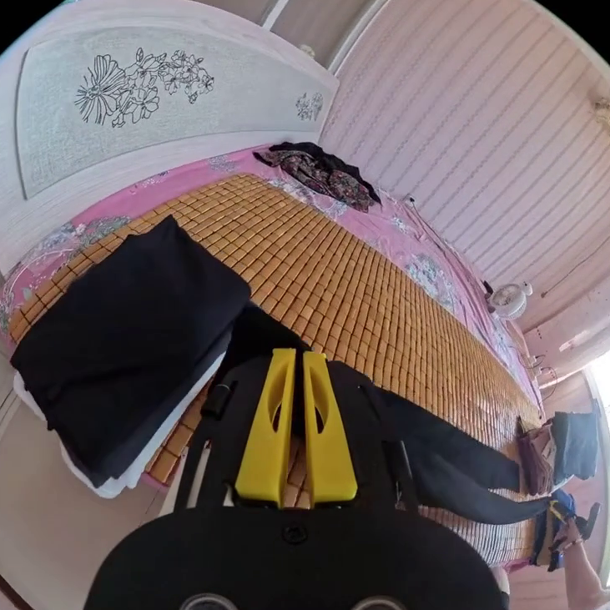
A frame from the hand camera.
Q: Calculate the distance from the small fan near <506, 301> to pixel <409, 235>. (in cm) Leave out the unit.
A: 79.4
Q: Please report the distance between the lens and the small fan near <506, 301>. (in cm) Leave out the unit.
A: 121.9
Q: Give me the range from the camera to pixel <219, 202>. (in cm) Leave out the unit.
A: 64.5
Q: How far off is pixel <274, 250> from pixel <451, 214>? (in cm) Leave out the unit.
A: 185.9
